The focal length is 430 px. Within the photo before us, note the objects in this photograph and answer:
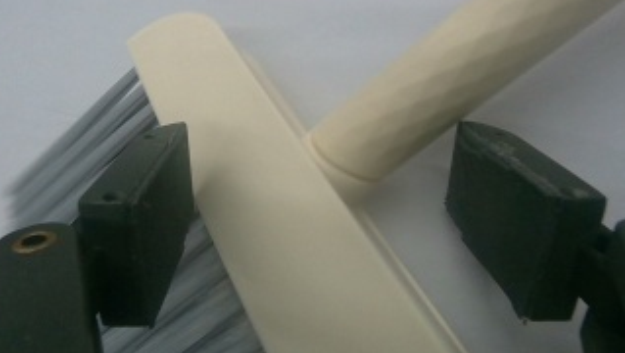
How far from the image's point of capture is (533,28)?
0.087 m

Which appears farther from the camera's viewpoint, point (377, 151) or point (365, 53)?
point (365, 53)

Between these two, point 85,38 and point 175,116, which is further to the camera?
point 85,38

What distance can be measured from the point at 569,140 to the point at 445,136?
0.029m

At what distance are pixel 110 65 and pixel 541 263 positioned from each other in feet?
0.533

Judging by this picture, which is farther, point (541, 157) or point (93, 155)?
point (93, 155)

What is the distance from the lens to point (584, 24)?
8.9cm

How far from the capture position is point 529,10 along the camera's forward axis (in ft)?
0.283

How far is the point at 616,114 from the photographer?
0.106 metres

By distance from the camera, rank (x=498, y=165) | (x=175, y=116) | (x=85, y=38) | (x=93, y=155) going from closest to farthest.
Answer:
(x=498, y=165) → (x=175, y=116) → (x=93, y=155) → (x=85, y=38)

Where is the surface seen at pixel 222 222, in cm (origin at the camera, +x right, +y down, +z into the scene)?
(-2.1, 1.0, 9.7)

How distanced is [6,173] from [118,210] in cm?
12.2

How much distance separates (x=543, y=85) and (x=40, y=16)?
218 mm

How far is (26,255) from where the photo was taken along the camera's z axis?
6.3 cm

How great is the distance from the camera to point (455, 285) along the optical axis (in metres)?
0.099

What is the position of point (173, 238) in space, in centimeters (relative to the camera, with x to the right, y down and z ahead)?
(-2.8, 1.2, 8.5)

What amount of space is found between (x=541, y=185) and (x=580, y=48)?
0.068 m

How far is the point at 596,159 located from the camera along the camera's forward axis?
0.102m

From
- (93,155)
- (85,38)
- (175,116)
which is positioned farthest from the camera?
(85,38)

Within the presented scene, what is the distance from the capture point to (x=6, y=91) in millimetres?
178

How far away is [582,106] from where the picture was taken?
0.109m

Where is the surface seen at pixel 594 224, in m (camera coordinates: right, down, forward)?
(0.043, 0.007, 0.068)

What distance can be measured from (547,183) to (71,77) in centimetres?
17.5
